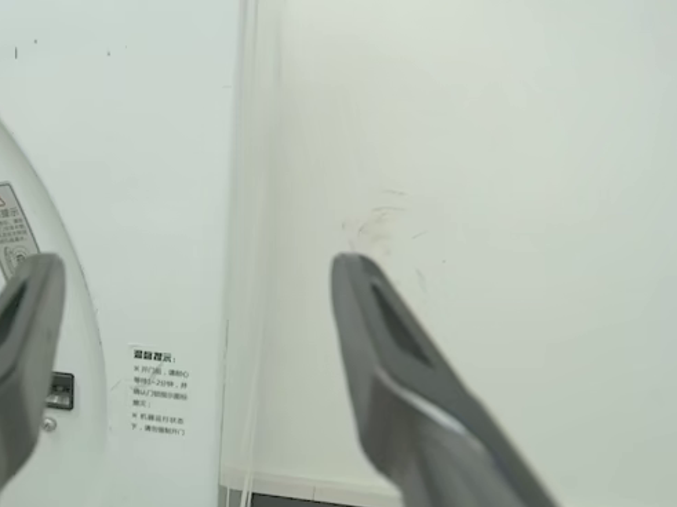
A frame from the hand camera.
Tell me the distance from the viewpoint to the white washing machine at pixel (83, 91).
Answer:
31.2 centimetres
Need depth of the spot at pixel (310, 8) from the camera.
Answer:
91.2 centimetres
Checking: how far is the spot at pixel (17, 334) from my camera right now?
Answer:
8.6 centimetres
Which is nearer to the camera, would you say: the spot at pixel (61, 449) or the spot at pixel (31, 132)?
Answer:
The spot at pixel (31, 132)
Checking: how far is the spot at pixel (113, 336) from my camera right now?
Answer:
34.2 centimetres
Estimate the distance that separates the white washing machine at pixel (83, 91) and the spot at pixel (61, 449).
Answer:
20.9 centimetres
